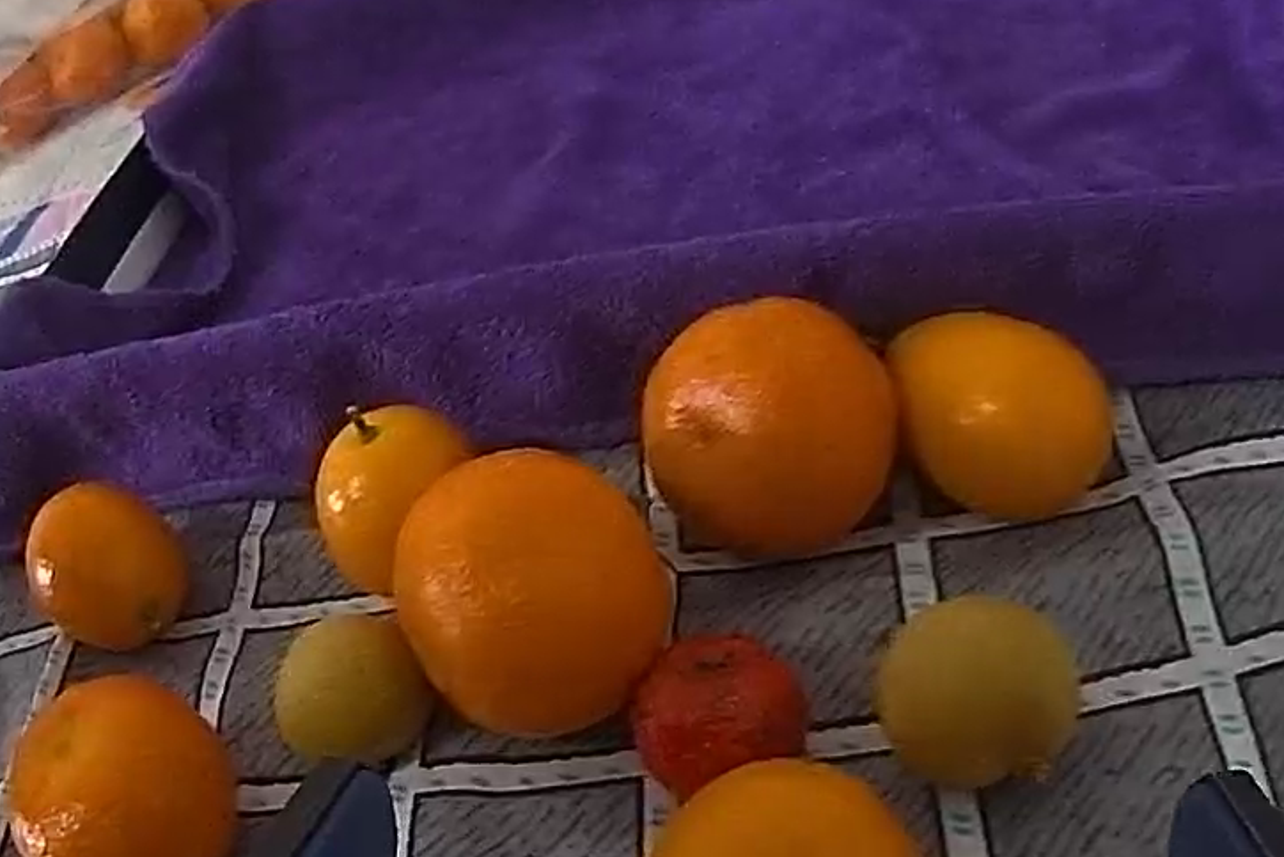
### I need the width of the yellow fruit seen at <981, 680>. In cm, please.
2.7 centimetres

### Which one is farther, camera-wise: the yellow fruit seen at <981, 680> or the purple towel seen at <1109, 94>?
The purple towel

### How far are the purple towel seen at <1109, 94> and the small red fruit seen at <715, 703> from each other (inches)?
7.5 inches

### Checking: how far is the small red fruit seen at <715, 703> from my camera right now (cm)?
14.3 centimetres

